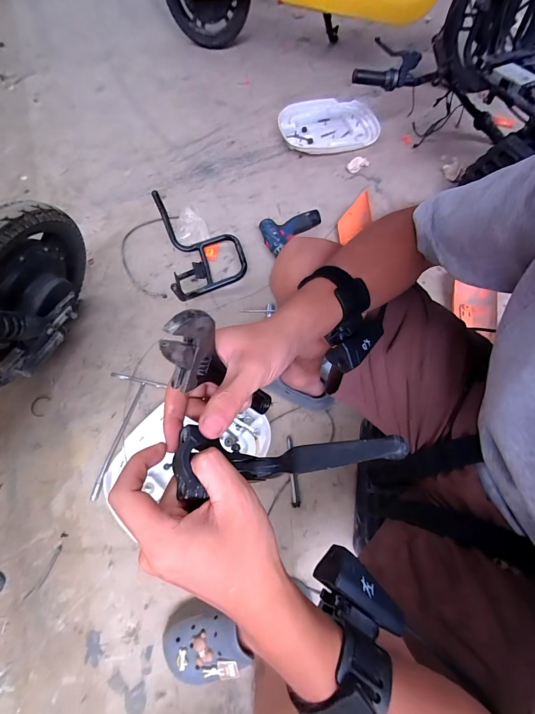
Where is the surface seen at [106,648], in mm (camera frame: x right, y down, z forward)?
(-298, 540, 594)

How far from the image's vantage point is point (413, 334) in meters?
0.397

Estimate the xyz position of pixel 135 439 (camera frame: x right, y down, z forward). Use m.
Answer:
(-0.297, 0.186, 0.722)

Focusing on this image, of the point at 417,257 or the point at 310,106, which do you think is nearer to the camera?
the point at 417,257

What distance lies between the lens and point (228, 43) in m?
1.538

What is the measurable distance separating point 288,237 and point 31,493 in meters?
0.911

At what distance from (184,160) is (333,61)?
1.053m

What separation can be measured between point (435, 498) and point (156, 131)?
56.28 inches

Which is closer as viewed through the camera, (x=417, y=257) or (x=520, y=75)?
(x=417, y=257)

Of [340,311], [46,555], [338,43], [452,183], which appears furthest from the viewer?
[338,43]

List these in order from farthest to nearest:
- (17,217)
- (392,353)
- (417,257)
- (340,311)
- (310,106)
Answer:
(310,106)
(17,217)
(392,353)
(417,257)
(340,311)

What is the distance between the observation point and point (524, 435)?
27.9 cm

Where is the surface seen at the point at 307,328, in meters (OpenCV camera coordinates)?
(0.035, -0.025, 0.286)

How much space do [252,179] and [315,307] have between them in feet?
3.376

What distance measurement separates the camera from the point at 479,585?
0.324 metres

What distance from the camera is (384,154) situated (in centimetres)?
119.5

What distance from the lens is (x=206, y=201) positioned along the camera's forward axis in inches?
41.86

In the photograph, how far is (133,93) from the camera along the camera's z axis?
4.155ft

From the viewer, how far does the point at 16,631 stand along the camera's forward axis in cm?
60.3

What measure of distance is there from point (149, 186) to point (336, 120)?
788 millimetres

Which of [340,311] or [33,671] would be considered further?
[33,671]

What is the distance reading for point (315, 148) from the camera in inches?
46.54

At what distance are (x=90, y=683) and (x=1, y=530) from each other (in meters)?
0.344
